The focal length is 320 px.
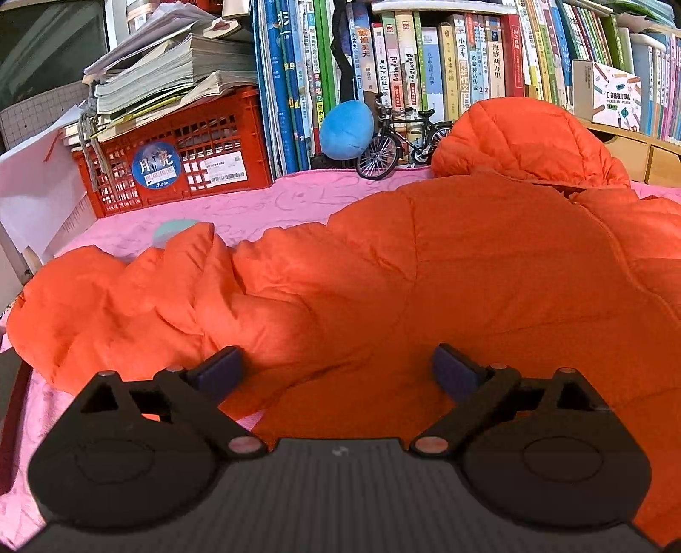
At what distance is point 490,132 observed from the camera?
0.969ft

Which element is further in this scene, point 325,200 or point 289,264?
point 325,200

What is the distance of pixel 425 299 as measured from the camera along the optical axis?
0.16 meters

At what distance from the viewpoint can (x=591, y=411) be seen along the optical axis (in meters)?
0.06

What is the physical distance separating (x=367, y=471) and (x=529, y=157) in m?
0.32

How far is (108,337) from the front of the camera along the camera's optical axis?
0.492 feet

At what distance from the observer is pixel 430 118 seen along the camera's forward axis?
1.289 feet

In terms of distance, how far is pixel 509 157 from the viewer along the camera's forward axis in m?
0.27

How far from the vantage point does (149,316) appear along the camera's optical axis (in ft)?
0.52

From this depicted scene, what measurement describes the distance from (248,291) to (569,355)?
17.4 cm

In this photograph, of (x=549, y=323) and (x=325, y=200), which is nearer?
(x=549, y=323)

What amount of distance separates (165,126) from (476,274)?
42.7 centimetres

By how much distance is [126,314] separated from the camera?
171 mm

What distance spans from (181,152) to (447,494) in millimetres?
472

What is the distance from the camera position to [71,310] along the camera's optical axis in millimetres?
183

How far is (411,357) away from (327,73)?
35.7cm

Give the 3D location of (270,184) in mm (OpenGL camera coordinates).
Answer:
(-93, 120, -404)

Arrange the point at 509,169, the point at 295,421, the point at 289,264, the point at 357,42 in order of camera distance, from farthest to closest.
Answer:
the point at 357,42 > the point at 509,169 > the point at 289,264 > the point at 295,421

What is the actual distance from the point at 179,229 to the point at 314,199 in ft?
0.49

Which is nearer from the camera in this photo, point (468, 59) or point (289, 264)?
point (289, 264)

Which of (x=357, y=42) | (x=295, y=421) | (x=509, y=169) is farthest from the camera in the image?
(x=357, y=42)

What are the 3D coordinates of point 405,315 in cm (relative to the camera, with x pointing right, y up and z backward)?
(3.3, -2.1, -15.9)

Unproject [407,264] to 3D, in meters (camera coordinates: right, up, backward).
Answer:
(0.039, 0.006, -0.183)
